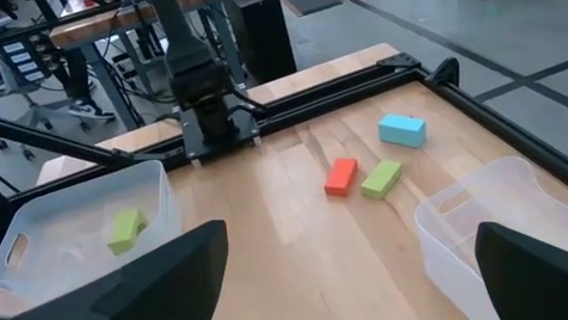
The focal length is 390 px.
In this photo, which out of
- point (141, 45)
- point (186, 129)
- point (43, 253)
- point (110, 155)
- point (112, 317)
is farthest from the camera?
point (141, 45)

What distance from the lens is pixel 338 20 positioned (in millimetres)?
3353

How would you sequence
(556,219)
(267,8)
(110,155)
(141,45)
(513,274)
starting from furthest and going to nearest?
(141,45) > (267,8) > (110,155) > (556,219) > (513,274)

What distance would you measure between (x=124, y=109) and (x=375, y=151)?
5.253ft

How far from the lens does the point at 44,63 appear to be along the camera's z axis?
176.0 centimetres

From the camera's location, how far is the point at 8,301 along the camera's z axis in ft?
1.663

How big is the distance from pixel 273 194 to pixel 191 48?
24.5cm

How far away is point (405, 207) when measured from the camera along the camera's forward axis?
1.513 ft

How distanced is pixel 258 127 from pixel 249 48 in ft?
6.378

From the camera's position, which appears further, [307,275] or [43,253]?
[43,253]

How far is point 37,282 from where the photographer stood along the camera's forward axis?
0.438m

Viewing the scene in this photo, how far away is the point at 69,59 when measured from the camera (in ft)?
5.925

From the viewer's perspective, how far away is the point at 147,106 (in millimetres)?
2371

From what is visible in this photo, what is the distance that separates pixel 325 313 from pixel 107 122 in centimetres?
246.5

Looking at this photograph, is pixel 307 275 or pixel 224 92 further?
pixel 224 92

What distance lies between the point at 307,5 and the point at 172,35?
3477 millimetres

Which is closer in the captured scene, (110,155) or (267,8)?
(110,155)

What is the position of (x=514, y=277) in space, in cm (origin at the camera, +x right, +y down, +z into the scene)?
(5.3, 2.7, 8.2)

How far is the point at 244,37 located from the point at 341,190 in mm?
2146

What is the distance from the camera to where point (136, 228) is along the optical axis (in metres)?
0.510

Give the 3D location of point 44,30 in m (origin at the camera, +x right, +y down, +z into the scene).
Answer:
(-1.007, -0.546, 1.698)

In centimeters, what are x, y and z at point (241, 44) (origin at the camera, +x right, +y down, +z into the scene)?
(-27.2, -75.6, 257.2)

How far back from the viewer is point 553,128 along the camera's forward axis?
5.599ft
